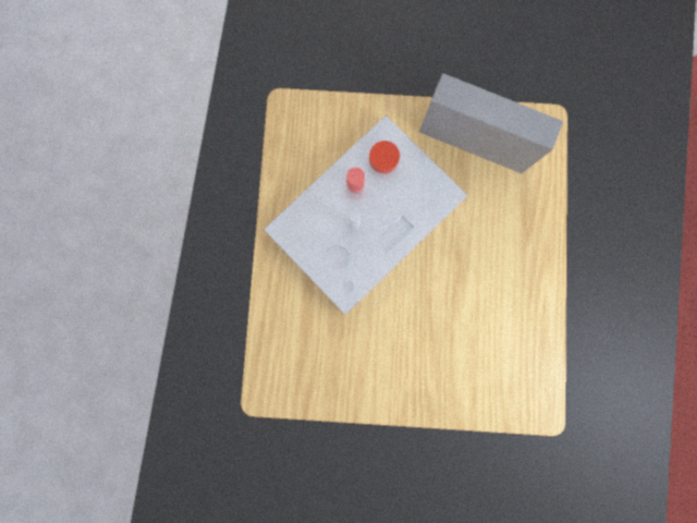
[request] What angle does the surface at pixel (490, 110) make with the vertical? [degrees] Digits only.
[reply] 90
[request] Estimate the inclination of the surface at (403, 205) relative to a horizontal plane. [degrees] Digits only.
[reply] 0
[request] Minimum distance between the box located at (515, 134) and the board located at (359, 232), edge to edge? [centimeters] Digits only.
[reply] 1.9
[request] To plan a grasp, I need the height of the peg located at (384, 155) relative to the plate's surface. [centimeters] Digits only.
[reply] 1.1
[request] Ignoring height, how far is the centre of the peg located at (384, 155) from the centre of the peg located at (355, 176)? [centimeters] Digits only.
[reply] 4.3
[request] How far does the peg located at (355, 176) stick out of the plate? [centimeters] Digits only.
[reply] 2.9
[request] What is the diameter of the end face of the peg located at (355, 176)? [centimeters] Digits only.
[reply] 1.9
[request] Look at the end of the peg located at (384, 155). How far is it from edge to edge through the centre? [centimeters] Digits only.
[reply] 3.4
